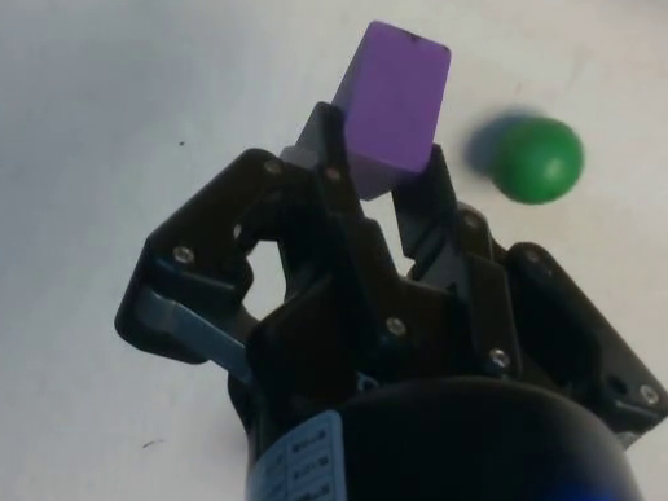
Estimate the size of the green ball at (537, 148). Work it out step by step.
Real span ~ 4.2 cm
Endpoints: (537, 118), (537, 203)
Apparent span = 203 - 118 = 85 px
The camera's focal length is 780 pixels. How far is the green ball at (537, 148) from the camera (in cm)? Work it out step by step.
Depth = focal length * real span / apparent span = 780 * 4.2 / 85 = 38.5 cm
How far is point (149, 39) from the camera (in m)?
0.36
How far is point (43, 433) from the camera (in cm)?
50.6
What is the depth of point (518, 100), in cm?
39.1
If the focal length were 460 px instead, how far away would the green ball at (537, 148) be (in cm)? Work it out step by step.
Depth = focal length * real span / apparent span = 460 * 4.2 / 85 = 22.7 cm
